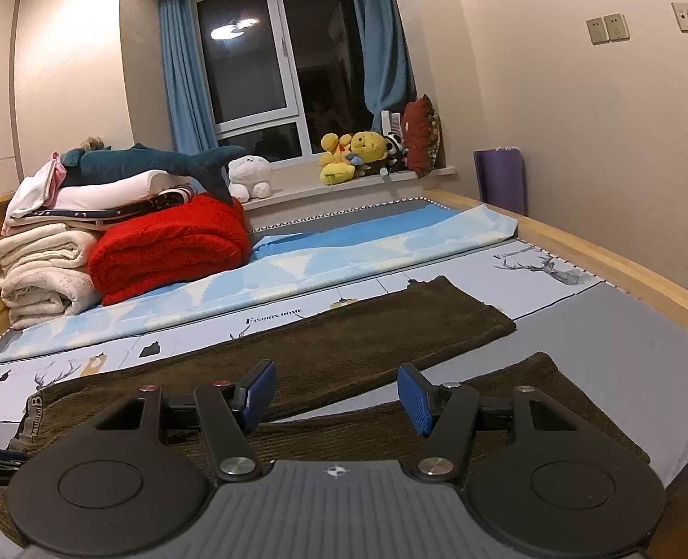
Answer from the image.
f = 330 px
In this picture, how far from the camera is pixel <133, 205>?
roughly 100.4 cm
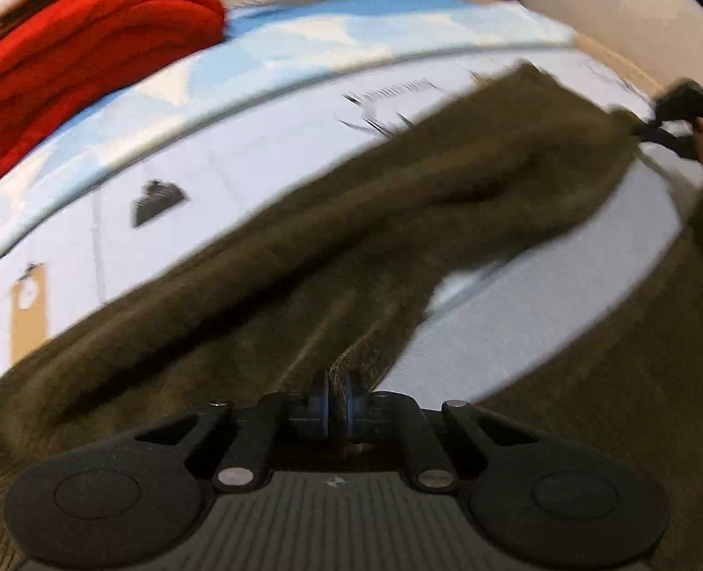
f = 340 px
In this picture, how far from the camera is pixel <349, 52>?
roughly 46.2 cm
